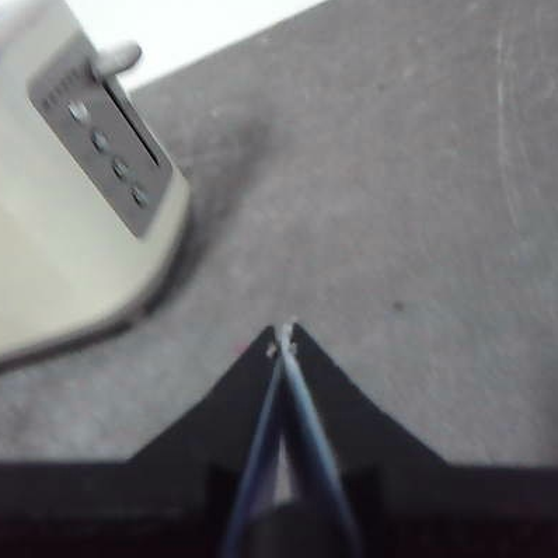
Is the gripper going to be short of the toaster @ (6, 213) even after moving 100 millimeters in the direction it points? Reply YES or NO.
YES
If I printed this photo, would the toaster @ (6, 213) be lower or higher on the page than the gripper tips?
higher
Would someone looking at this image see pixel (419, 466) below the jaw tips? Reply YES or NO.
YES
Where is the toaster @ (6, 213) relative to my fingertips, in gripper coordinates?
15.1 centimeters to the left, 5.0 centimeters down, 22.0 centimeters forward
